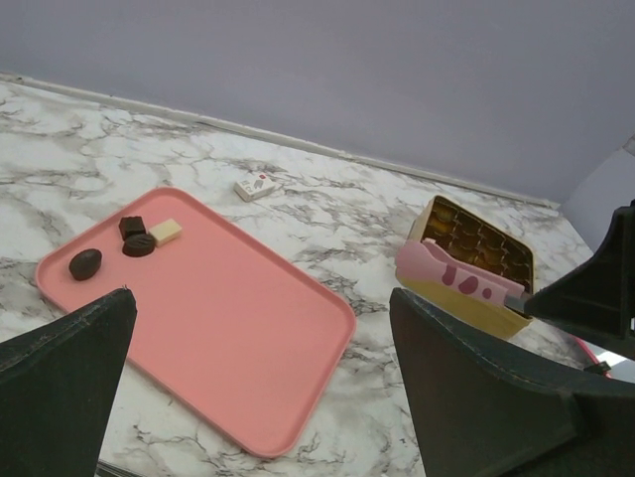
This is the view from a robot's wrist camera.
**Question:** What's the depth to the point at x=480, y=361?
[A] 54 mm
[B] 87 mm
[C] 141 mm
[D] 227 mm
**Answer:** B

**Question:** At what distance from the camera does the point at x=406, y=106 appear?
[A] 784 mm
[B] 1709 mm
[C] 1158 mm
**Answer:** A

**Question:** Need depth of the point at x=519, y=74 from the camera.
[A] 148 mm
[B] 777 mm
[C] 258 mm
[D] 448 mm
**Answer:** B

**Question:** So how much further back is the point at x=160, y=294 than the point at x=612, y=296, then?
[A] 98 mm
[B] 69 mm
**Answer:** A

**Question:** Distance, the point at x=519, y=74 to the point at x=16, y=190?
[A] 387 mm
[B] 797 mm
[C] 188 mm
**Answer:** B

